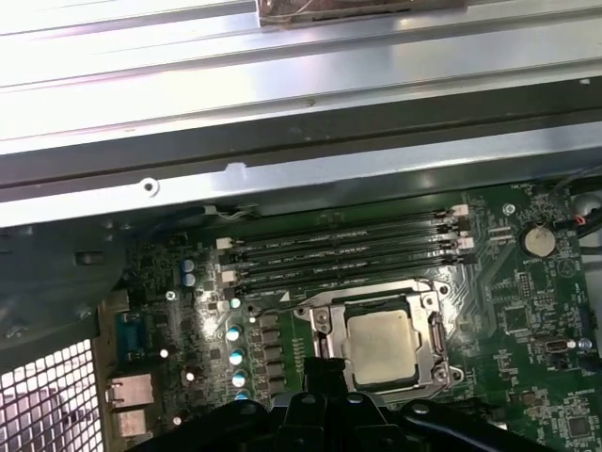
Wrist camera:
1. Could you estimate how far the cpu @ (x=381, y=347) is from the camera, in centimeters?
23.3 cm or so.
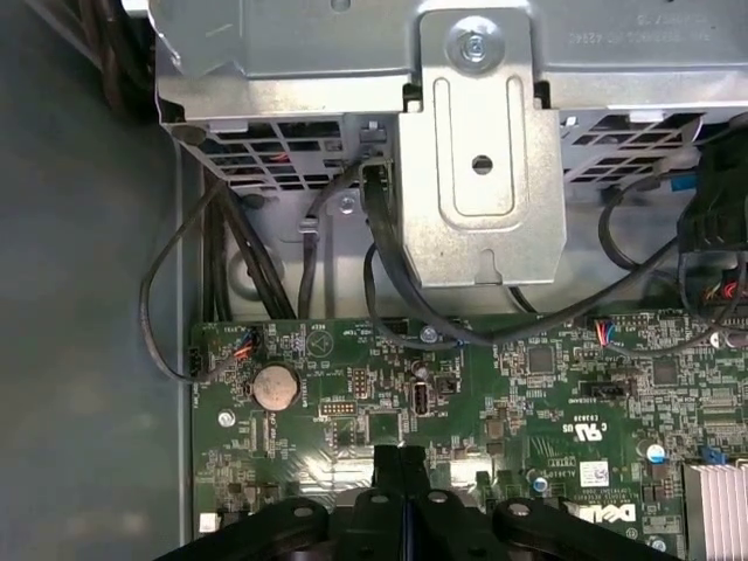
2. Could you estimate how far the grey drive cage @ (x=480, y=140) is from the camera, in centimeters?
13.8 cm or so.
